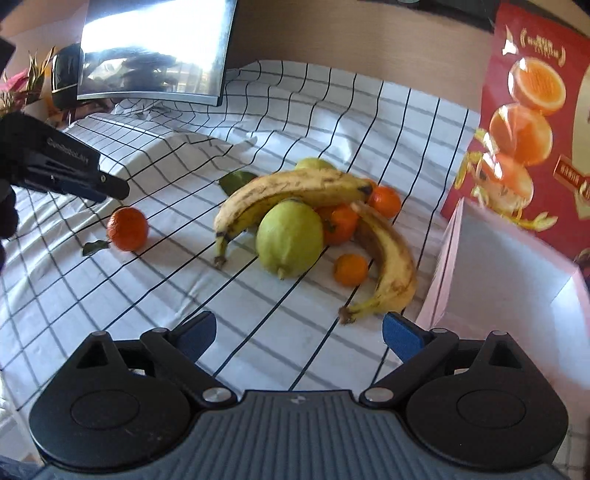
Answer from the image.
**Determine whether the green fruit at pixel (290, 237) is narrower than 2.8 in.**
Yes

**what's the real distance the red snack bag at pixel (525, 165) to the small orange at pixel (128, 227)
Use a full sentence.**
The small orange at pixel (128, 227) lies at a distance from the red snack bag at pixel (525, 165) of about 16.9 in.

